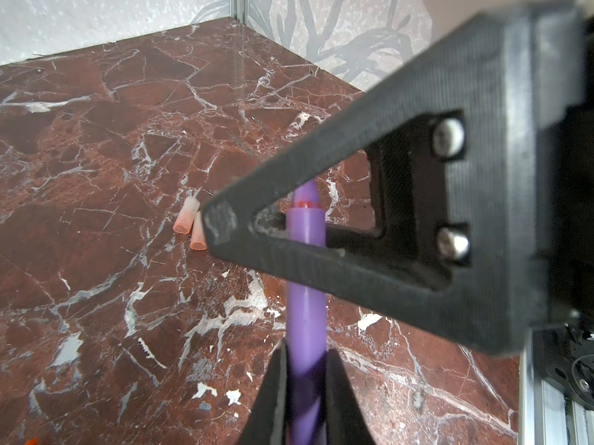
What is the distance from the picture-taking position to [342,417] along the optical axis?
6.0cm

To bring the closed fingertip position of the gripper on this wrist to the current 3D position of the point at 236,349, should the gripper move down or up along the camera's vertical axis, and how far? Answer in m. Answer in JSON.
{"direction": "down", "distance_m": 0.048}

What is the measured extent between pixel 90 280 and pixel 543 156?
28.9 cm

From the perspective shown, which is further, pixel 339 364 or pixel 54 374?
pixel 54 374

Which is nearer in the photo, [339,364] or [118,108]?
[339,364]

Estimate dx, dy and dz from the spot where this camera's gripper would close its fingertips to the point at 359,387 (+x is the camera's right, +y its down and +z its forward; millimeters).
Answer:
(50, 80, 115)

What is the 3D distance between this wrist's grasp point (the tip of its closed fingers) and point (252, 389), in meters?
0.131

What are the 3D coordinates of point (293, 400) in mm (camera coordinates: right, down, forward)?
(-1, 48, 73)

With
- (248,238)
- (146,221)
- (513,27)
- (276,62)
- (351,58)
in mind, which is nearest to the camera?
(513,27)

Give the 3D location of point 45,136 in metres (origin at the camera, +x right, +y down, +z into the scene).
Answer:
(-0.285, -0.091, 0.297)

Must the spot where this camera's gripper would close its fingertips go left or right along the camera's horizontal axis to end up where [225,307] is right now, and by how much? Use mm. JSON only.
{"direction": "left", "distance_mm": 67}

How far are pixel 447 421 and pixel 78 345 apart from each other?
30.0cm

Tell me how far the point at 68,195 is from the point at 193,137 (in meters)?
0.146

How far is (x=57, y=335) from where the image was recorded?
0.642 ft

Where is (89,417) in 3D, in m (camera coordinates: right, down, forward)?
(-0.138, 0.122, 0.173)

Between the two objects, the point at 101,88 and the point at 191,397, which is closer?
the point at 191,397

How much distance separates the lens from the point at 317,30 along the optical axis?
56.8cm

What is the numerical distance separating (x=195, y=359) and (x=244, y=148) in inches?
9.66

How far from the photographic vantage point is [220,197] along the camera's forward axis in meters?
0.070

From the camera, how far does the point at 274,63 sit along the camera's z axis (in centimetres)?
50.4

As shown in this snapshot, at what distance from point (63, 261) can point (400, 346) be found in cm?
31.1

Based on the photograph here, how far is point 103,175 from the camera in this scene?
0.282 m

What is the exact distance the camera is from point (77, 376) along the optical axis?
0.184 meters

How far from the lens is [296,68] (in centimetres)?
51.2

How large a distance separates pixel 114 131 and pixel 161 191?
0.375ft

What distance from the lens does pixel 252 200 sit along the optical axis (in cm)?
6.8

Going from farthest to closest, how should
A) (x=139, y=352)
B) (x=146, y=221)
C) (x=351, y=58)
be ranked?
(x=351, y=58) → (x=146, y=221) → (x=139, y=352)
